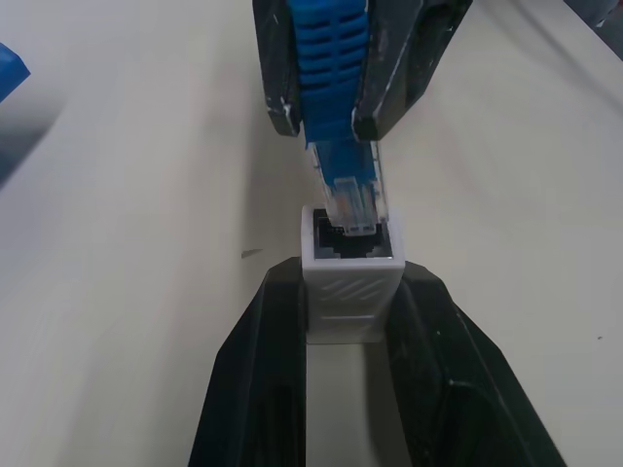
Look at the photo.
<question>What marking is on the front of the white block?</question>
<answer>It has diagonal ridges or stripes on its front face.</answer>
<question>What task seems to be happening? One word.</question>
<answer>Plugging</answer>
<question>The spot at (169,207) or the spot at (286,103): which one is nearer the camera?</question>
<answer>the spot at (286,103)</answer>
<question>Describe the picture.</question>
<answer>Dark gripper fingers hold a white coupler on a pale surface while another gripper above brings a blue cable's clear plug to its socket.</answer>
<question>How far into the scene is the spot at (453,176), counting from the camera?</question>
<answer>~13.2 centimeters</answer>
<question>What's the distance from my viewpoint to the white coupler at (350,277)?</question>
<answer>~7.7 centimeters</answer>
